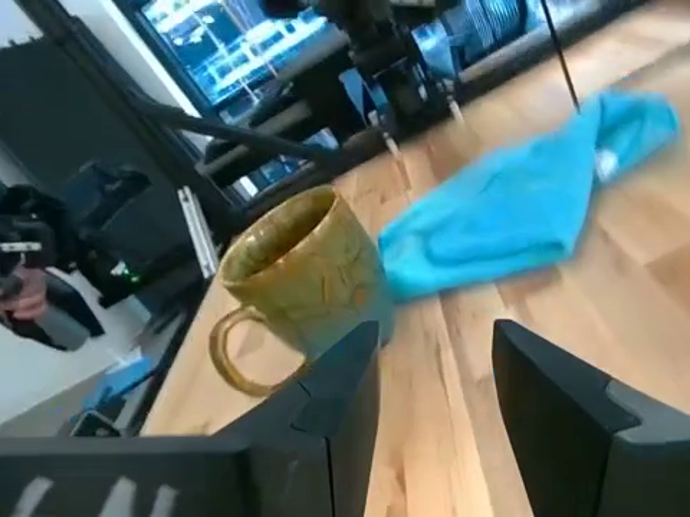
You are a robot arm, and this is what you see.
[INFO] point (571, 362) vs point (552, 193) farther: Point (552, 193).
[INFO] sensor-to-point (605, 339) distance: 26 centimeters.
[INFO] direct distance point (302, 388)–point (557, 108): 56 centimeters.
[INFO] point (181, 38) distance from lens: 335 centimeters.
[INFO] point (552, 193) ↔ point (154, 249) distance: 81 centimeters.
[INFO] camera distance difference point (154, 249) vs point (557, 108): 43 centimeters.
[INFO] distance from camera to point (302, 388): 7 centimeters.
